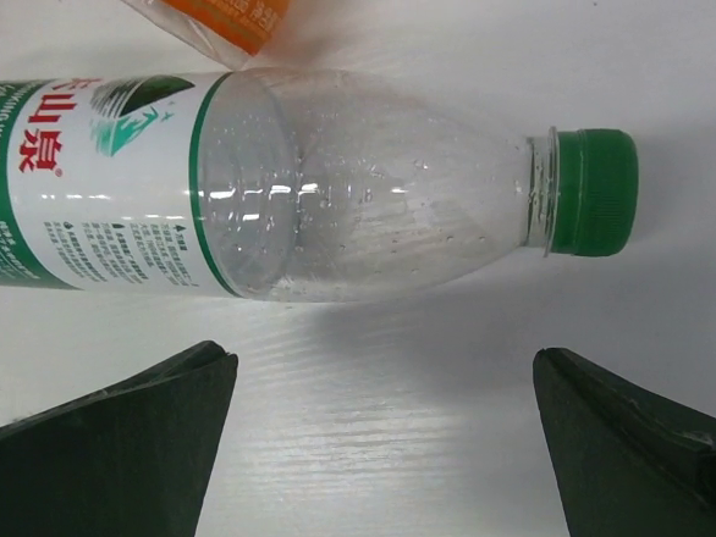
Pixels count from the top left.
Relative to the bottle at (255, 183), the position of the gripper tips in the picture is lower.
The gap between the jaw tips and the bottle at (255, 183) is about 0.06 m.
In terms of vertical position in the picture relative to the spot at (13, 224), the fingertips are further down.
